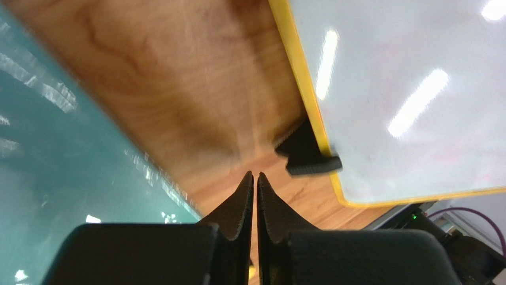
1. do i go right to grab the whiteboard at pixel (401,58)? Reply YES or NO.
YES.
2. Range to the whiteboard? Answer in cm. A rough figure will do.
9 cm.
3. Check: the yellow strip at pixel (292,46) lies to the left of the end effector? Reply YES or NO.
NO.
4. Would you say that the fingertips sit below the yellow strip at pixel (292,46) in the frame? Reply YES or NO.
YES.
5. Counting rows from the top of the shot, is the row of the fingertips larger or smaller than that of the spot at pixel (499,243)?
Smaller.
